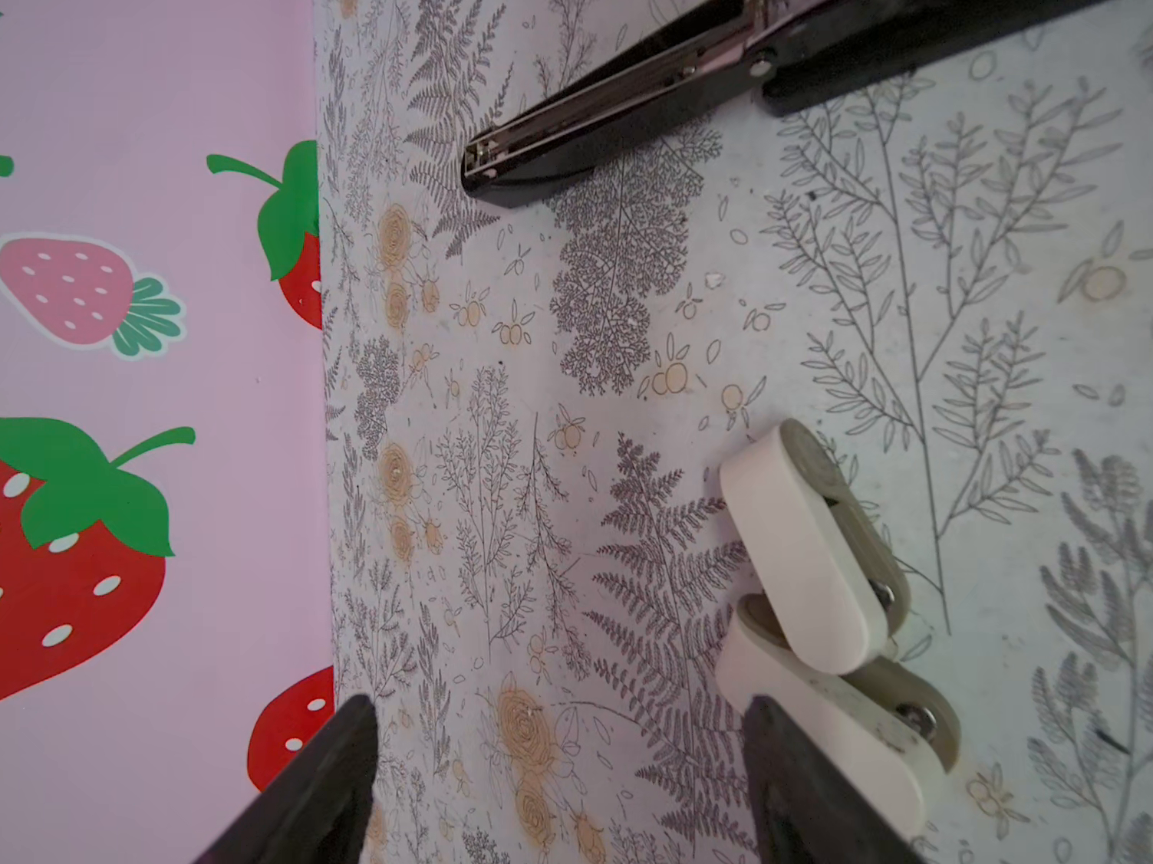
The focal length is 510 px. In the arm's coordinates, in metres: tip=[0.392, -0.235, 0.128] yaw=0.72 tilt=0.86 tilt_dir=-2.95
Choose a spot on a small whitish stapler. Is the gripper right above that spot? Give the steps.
Small whitish stapler: pixel (807, 639)
Where the gripper would land: (798, 565)
Gap right in the picture ≈ 0.017 m
Gap up in the picture ≈ -0.007 m
Picture right, in the arm's axes = (cos(yaw), sin(yaw)) = (cos(0.72), sin(0.72)) = (0.752, 0.659)
Picture up, in the arm's axes = (-sin(yaw), cos(yaw)) = (-0.659, 0.752)
Move = gap right × picture right + gap up × picture up = 0.017 × (0.752, 0.659) + (-0.007) × (-0.659, 0.752) = (0.017, 0.006) m
New position = tip + move = (0.392, -0.235) + (0.017, 0.006) = (0.409, -0.229) m
Length of the move = √(0.017² + 0.006²) = 0.018 m
Lined up (within 0.02 m)? 0.018 < 0.02, so yes
